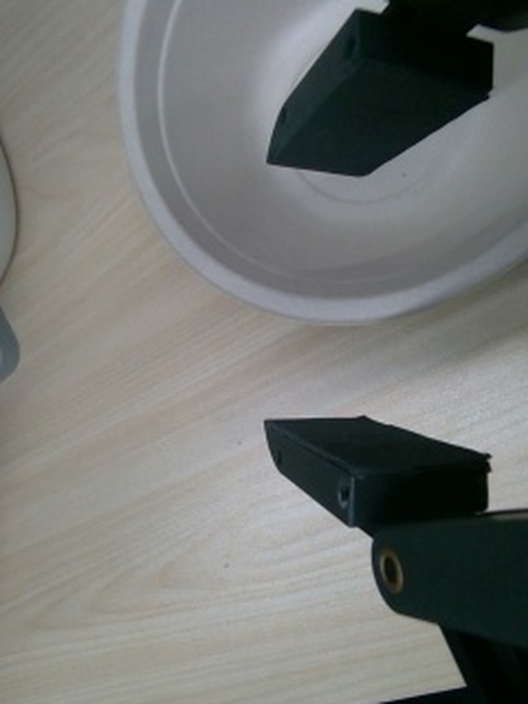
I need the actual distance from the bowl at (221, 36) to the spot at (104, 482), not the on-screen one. Approximately 18.0 cm.
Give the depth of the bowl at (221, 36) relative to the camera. The bowl at (221, 36) sits about 14.8 cm away.
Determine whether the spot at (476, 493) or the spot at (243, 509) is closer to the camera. Should be the spot at (476, 493).
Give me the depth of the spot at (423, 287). 11.4 cm from the camera.
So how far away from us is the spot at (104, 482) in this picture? Depth: 21.3 cm.
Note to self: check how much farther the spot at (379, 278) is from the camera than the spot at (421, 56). Depth difference is 5.6 cm.
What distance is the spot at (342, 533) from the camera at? The depth is 17.6 cm.
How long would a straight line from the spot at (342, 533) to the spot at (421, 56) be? My estimate is 15.4 cm.
